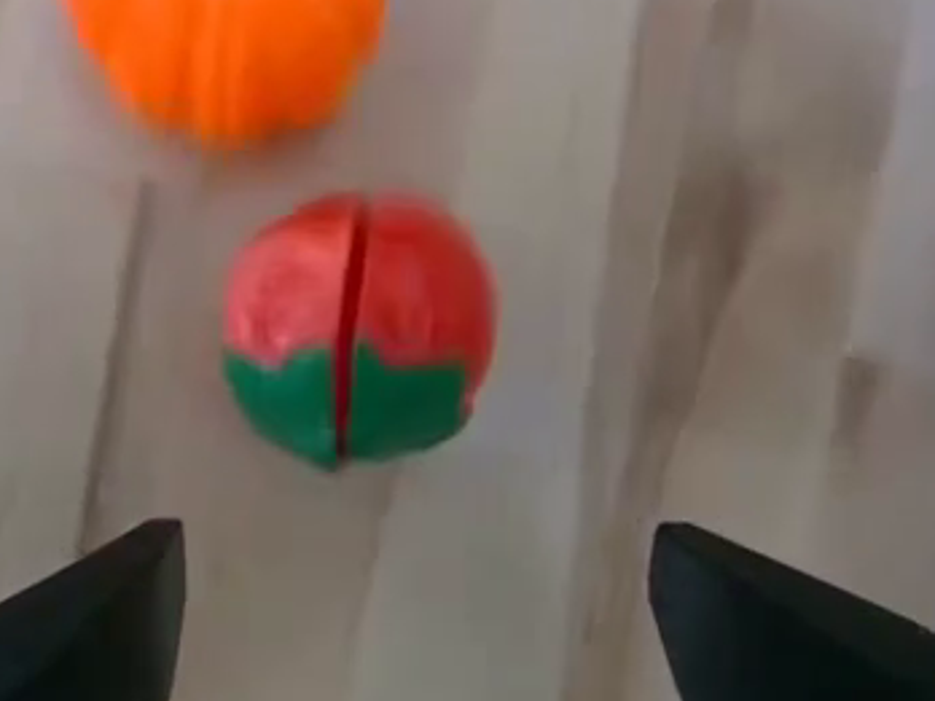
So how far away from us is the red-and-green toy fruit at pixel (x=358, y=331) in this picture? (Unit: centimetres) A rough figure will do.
Approx. 12 centimetres
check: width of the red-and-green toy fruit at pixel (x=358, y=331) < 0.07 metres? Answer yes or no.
Yes
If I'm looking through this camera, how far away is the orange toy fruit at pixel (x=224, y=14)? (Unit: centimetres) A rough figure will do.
Approx. 13 centimetres
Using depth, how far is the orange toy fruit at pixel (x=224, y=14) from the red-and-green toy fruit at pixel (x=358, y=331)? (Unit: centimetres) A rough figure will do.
Approx. 5 centimetres
